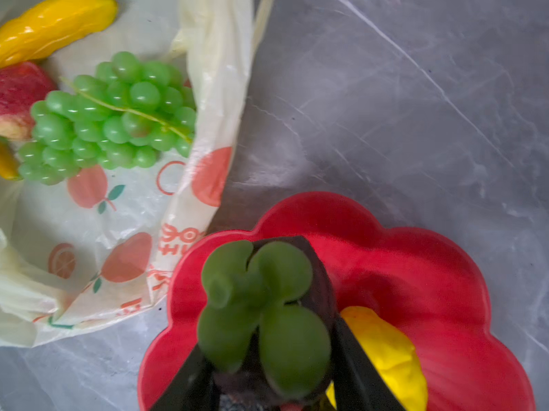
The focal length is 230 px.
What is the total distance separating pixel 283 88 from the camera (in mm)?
206

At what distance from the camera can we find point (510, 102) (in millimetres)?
192

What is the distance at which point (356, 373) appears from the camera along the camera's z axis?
62mm

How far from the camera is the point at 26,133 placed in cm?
20.5

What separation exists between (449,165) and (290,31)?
175 mm

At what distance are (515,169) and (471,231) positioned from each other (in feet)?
0.19

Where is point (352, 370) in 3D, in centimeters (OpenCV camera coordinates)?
(2.1, 4.1, 6.3)

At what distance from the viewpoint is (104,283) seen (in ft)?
0.61

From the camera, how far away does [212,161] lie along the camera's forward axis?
142 mm

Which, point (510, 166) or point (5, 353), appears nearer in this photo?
point (510, 166)

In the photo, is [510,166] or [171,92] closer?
[171,92]

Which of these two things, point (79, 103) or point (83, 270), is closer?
point (79, 103)

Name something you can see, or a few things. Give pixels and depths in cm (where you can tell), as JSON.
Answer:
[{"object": "red flower-shaped dish", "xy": [429, 270], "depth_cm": 16.7}, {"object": "green lobed cap", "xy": [261, 302]}]

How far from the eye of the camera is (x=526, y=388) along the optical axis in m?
0.15

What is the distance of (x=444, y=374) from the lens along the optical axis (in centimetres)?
18.0

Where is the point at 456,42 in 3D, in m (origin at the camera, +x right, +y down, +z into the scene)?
(0.152, -0.128, 0.194)

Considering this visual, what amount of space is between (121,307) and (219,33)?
18.8cm

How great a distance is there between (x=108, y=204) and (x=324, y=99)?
0.22 meters
